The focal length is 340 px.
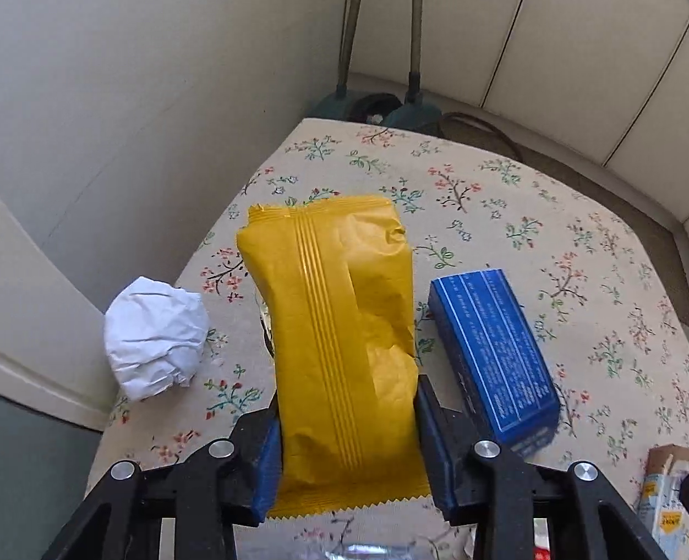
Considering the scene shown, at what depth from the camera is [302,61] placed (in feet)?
1.903

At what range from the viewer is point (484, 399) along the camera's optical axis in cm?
17.8

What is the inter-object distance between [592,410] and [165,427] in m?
0.330

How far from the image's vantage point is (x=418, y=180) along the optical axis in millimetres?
310

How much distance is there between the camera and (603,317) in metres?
0.254

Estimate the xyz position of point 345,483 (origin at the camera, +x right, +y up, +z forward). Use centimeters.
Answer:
(0.0, -6.3, 9.3)

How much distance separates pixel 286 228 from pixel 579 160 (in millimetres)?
1019

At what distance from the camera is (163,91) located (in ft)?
0.991

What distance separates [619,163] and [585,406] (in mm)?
879

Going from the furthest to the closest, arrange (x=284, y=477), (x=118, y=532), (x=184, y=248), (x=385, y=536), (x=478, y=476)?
(x=184, y=248)
(x=385, y=536)
(x=284, y=477)
(x=478, y=476)
(x=118, y=532)

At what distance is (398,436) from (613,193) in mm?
1125

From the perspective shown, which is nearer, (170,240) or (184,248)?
(170,240)

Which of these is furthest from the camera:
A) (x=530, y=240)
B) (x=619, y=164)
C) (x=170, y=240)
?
(x=619, y=164)

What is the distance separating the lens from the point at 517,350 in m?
0.192

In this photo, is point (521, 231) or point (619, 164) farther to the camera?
point (619, 164)

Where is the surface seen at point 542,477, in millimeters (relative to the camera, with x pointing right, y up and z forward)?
(49, -48, 63)

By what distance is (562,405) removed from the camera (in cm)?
21.6

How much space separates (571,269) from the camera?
0.902 ft

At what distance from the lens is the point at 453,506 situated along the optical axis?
0.058 metres

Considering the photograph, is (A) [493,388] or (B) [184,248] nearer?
(A) [493,388]

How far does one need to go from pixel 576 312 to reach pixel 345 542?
0.264 metres

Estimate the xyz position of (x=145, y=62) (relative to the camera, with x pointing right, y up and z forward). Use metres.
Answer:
(-0.209, 0.230, 0.255)
